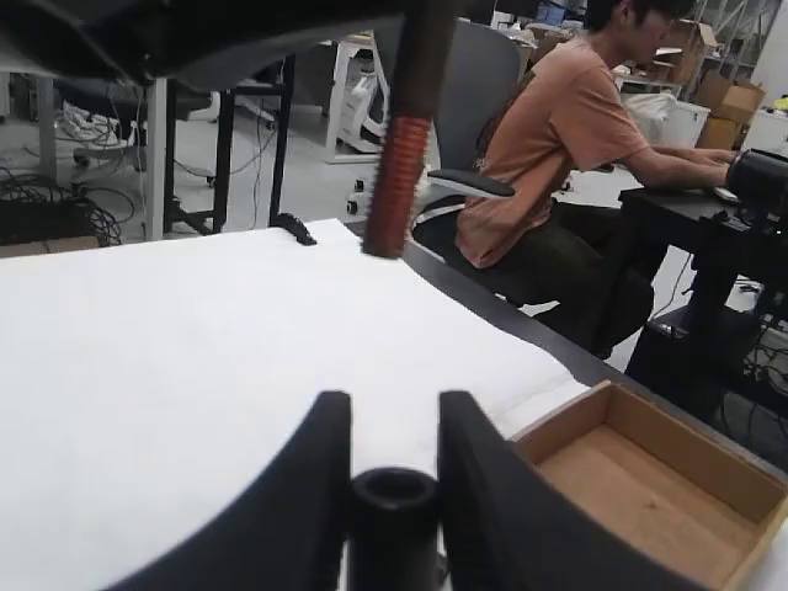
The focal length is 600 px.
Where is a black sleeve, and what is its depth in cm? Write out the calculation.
Location: (394, 516)
Endpoints: (350, 529), (437, 529)
Size in pixels = 437 - 350 = 87 px
Real size ≈ 1.5 cm
Depth = focal length · real size / size in pixels = 600 · 1.5 / 87 = 10.3 cm
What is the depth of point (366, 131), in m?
2.96
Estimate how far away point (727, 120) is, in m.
5.29
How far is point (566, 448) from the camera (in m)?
0.49
